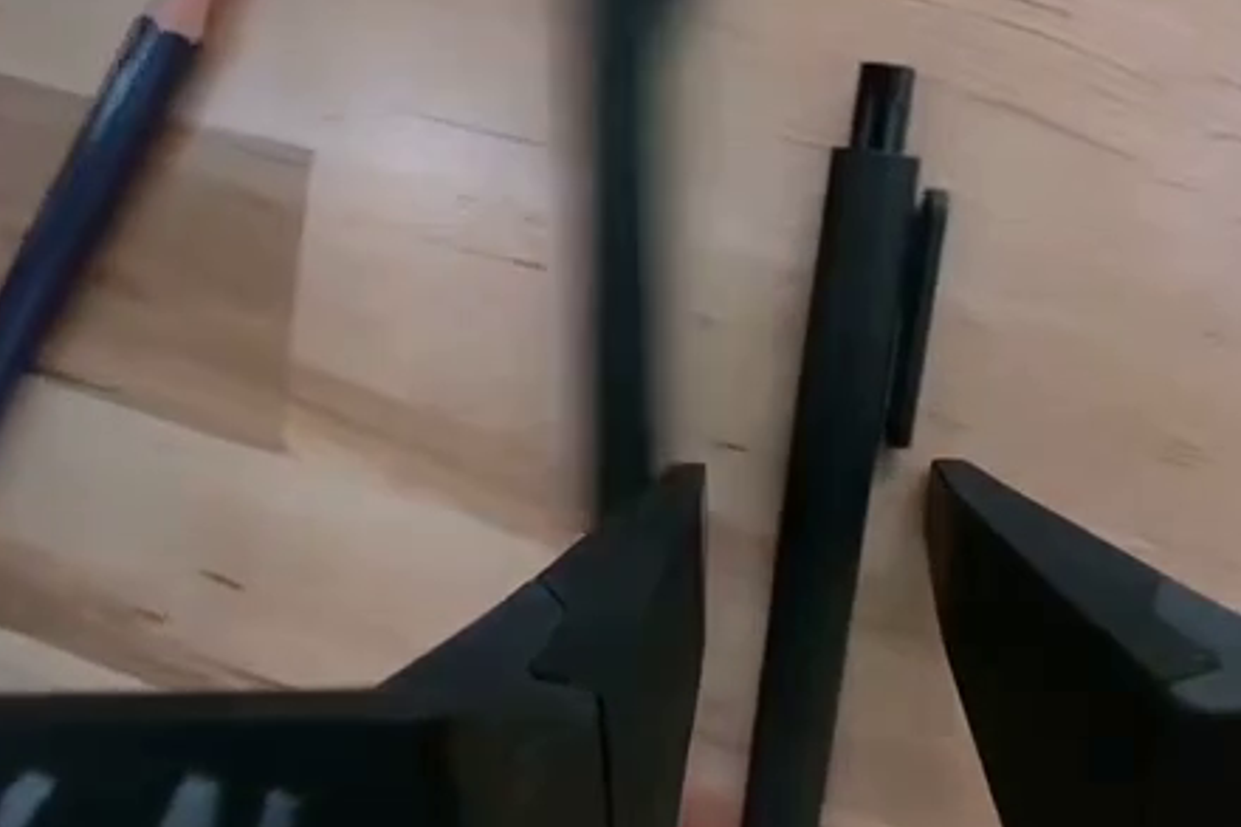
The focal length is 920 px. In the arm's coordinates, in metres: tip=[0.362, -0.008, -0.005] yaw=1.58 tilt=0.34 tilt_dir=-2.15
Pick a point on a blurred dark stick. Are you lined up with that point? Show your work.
Blurred dark stick: at (630, 173)
Spot straight below the gripper: (833, 498)
Offset right in the image ≈ -0.027 m
Offset up in the image ≈ 0.038 m
Image right, in the arm's axes = (cos(yaw), sin(yaw)) = (cos(1.58), sin(1.58)) = (-0.009, 1.000)
Image up, in the arm's axes = (-sin(yaw), cos(yaw)) = (-1.000, -0.009)
Move = offset right · image right + offset up · image up = -0.027 · (-0.009, 1.000) + 0.038 · (-1.000, -0.009) = (-0.038, -0.027) m
New position = tip + move = (0.362, -0.008) + (-0.038, -0.027) = (0.324, -0.035) m
Distance to move = √((-0.038)² + (-0.027)²) = 0.047 m
Lined up (within 0.02 m)? 0.047 ≥ 0.02, so no
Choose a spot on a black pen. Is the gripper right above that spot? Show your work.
Black pen: at (833, 371)
Spot straight below the gripper: (833, 498)
Offset right in the image ≈ -0.001 m
Offset up in the image ≈ 0.015 m
Image right, in the arm's axes = (cos(yaw), sin(yaw)) = (cos(1.58), sin(1.58)) = (-0.009, 1.000)
Image up, in the arm's axes = (-sin(yaw), cos(yaw)) = (-1.000, -0.009)
Move = offset right · image right + offset up · image up = -0.001 · (-0.009, 1.000) + 0.015 · (-1.000, -0.009) = (-0.015, -0.001) m
New position = tip + move = (0.362, -0.008) + (-0.015, -0.001) = (0.347, -0.009) m
Distance to move = √((-0.015)² + (-0.001)²) = 0.015 m
Lined up (within 0.02 m)? 0.015 < 0.02, so yes
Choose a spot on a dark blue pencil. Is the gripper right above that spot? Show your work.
Dark blue pencil: at (38, 300)
Spot straight below the gripper: (833, 498)
Offset right in the image ≈ -0.119 m
Offset up in the image ≈ 0.020 m
Image right, in the arm's axes = (cos(yaw), sin(yaw)) = (cos(1.58), sin(1.58)) = (-0.009, 1.000)
Image up, in the arm's axes = (-sin(yaw), cos(yaw)) = (-1.000, -0.009)
Move = offset right · image right + offset up · image up = -0.119 · (-0.009, 1.000) + 0.020 · (-1.000, -0.009) = (-0.019, -0.119) m
New position = tip + move = (0.362, -0.008) + (-0.019, -0.119) = (0.343, -0.127) m
Distance to move = √((-0.019)² + (-0.119)²) = 0.121 m
Lined up (within 0.02 m)? 0.121 ≥ 0.02, so no
